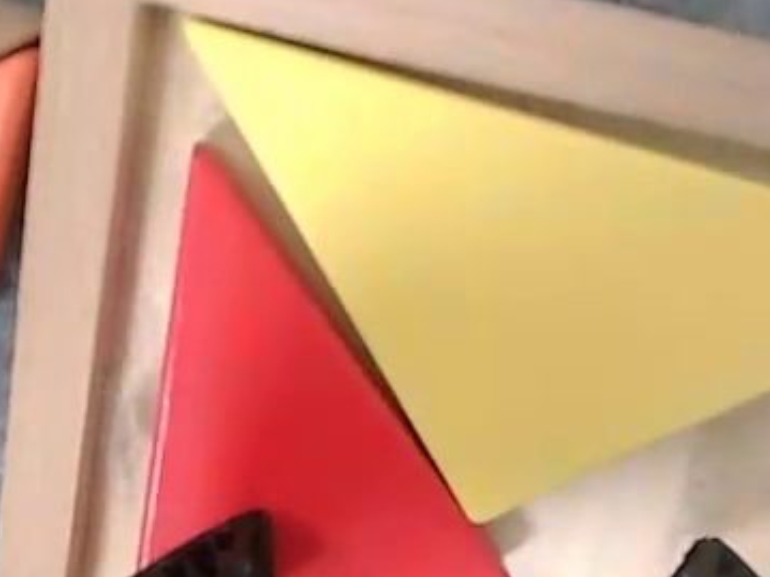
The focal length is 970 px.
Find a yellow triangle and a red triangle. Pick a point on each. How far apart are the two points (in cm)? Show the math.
Yellow triangle: pixel (565, 294), depth ~ 11.8 cm
Red triangle: pixel (273, 423), depth ~ 12.8 cm
Difference across the image ~ 3.9 cm
Depth difference = 12.8 - 11.8 = 1.0 cm
Total distance = sqrt(difference across the image**2 + depth difference**2) = sqrt(3.9**2 + 1.0**2) = 4.0 cm
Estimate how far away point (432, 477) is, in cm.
12.9
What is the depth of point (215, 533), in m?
0.118
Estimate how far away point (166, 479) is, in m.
0.132
